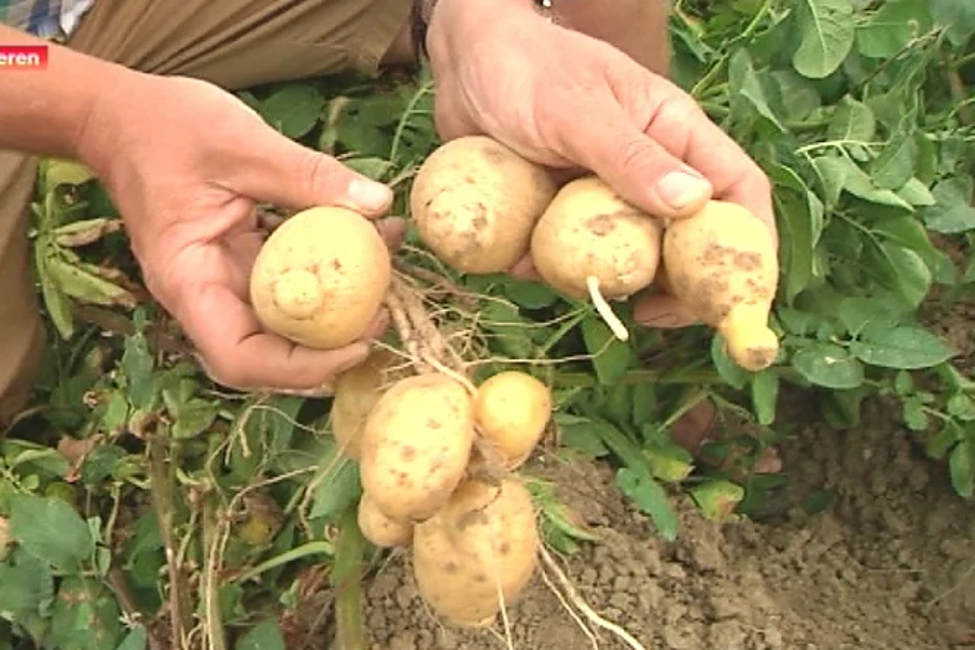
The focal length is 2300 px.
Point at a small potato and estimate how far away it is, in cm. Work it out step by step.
Pixel: (726, 278)
Endpoints: (699, 212), (762, 369)
Span in the image = √((762 - 699)² + (369 - 212)²) = 169 px
Real span ≈ 7.2 cm
Depth = focal length × real span / span in the image = 2300 × 7.2 / 169 = 98.0 cm
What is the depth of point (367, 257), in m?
1.00
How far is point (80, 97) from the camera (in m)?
1.11
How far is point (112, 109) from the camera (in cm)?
110.0
